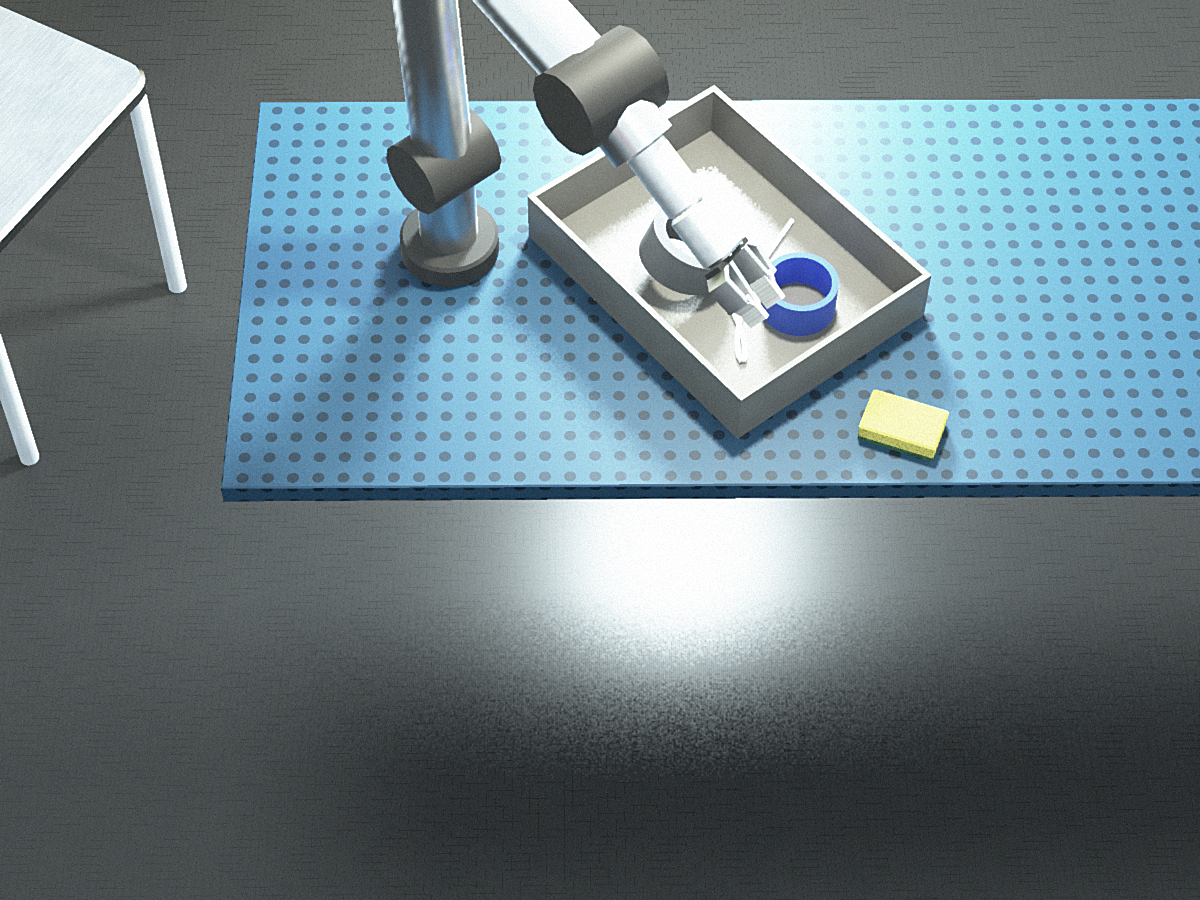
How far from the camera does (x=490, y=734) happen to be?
326.7 centimetres

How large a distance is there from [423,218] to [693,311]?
1.136 ft

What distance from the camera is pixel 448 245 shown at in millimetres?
2886

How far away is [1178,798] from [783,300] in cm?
91.7

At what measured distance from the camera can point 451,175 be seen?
109.03 inches

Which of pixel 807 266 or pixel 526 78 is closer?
pixel 807 266

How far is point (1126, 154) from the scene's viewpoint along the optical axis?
10.008 ft

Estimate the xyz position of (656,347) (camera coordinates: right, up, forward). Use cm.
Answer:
(6.7, 12.2, 283.2)

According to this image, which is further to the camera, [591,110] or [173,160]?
[173,160]

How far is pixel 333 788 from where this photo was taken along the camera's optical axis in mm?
3217

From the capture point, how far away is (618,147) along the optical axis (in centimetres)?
235.4

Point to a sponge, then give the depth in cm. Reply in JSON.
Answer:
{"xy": [902, 425], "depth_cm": 276.4}

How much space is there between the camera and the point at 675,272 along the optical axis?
284.9 centimetres

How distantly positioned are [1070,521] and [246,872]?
1288 millimetres

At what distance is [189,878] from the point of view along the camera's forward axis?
313.9cm

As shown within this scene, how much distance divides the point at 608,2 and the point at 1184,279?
58.37 inches

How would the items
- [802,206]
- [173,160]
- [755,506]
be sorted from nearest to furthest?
[802,206], [755,506], [173,160]

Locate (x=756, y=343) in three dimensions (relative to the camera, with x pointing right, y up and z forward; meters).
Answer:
(0.189, 0.128, 2.863)
